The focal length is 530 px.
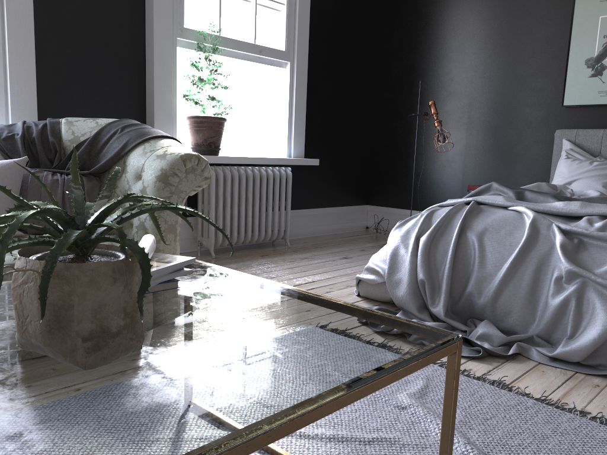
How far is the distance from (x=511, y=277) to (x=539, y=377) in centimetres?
61

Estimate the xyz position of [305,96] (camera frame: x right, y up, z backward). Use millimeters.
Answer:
(22, 1523, -5670)

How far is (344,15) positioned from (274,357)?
232 inches

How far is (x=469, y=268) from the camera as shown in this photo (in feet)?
9.86

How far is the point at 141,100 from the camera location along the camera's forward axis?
4.46m

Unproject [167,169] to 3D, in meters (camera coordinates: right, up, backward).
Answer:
(-0.74, 0.37, -2.86)

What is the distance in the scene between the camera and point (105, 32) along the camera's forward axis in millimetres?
4167

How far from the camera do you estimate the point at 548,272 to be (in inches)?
108

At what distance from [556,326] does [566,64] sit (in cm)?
349

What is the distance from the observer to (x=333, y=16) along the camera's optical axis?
6.01 meters

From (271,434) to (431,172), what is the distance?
582 cm

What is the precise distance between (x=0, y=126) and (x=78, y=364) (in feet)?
9.43

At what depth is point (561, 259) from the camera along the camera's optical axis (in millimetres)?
2646

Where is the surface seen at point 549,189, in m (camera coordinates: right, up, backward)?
(1.82, 0.36, -3.90)

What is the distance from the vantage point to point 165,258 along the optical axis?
1.51 meters

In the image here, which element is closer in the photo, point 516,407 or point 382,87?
point 516,407

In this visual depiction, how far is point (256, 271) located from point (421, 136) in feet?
10.2

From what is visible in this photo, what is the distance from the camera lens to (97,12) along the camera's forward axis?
4.10 m

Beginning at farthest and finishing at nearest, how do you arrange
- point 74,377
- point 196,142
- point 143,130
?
point 196,142 → point 143,130 → point 74,377

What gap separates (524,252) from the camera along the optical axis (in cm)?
283

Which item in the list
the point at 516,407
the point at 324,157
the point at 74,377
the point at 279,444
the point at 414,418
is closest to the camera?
the point at 74,377

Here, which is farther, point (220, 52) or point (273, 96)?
point (273, 96)

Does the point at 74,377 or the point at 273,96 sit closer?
the point at 74,377
